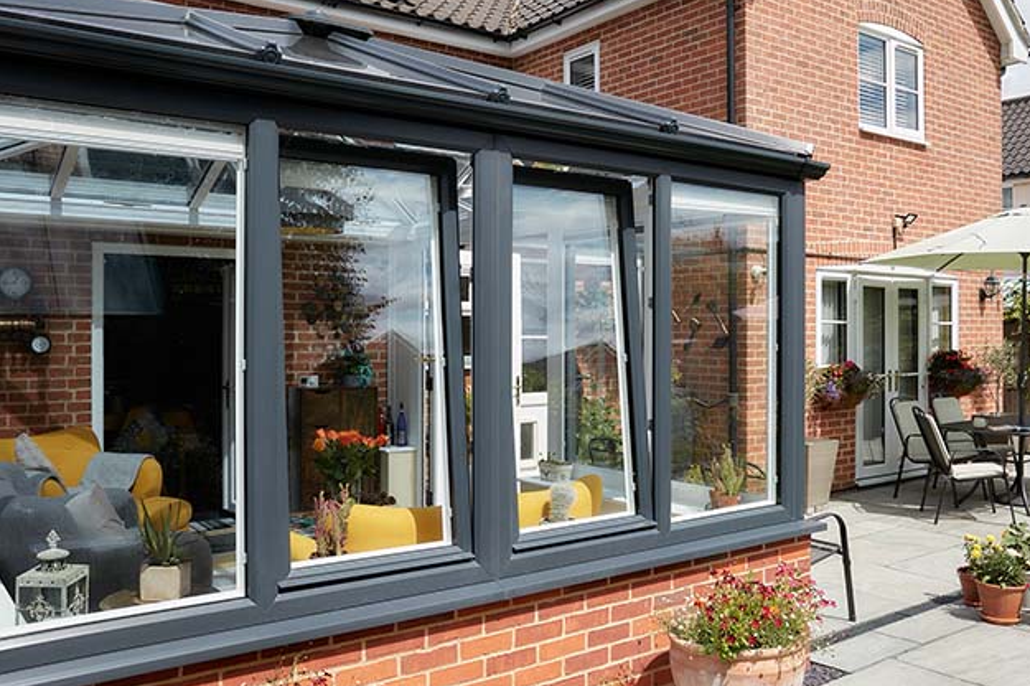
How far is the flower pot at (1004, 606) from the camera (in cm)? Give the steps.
Opposite edges: (976, 589), (1026, 589)
Real size: about 33.2 cm
Size in the image = 1026 - 976 = 50 px
Focal length: about 930 px
Distance from the camera = focal length * real size / size in the image = 930 * 33.2 / 50 = 617.5 cm
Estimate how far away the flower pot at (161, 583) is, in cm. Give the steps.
Opposite edges: (138, 583), (190, 583)
Real size: about 19.0 cm
Size in the image = 190 - 138 = 52 px
Distance from the camera = focal length * real size / size in the image = 930 * 19.0 / 52 = 339.8 cm
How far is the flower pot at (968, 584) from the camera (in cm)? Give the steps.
Opposite edges: (965, 565), (972, 607)
Real size: about 30.2 cm
Size in the image = sqrt((972 - 965)^2 + (607 - 565)^2) = 43 px
Distance from the camera = focal length * real size / size in the image = 930 * 30.2 / 43 = 653.2 cm
